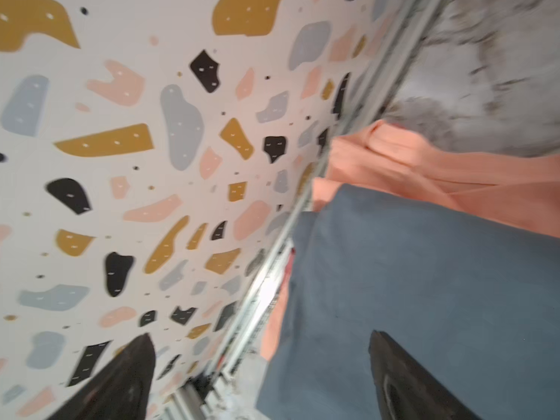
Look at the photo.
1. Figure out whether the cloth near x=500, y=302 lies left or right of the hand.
Right.
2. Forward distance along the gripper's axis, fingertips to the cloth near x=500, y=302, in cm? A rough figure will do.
~4cm.
